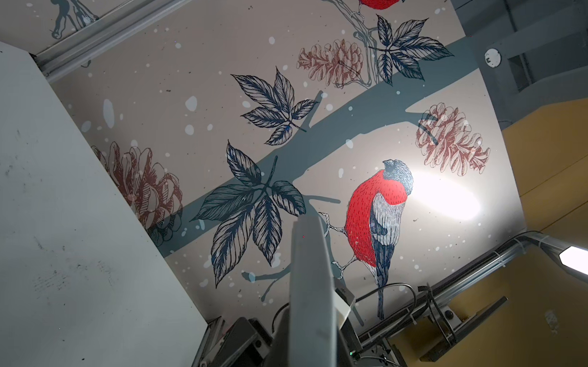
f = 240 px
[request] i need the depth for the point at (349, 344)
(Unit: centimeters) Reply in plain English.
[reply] The camera is separated from the point at (349, 344) by 32.9 centimetres.
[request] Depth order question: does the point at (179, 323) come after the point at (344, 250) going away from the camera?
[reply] no
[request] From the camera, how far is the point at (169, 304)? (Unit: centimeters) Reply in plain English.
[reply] The point at (169, 304) lies at roughly 55.5 centimetres from the camera.
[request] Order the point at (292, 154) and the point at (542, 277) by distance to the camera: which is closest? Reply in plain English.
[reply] From the camera's viewpoint, the closer of the point at (292, 154) and the point at (542, 277) is the point at (292, 154).
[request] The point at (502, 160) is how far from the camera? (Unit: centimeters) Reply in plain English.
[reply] The point at (502, 160) sits 66.5 centimetres from the camera.
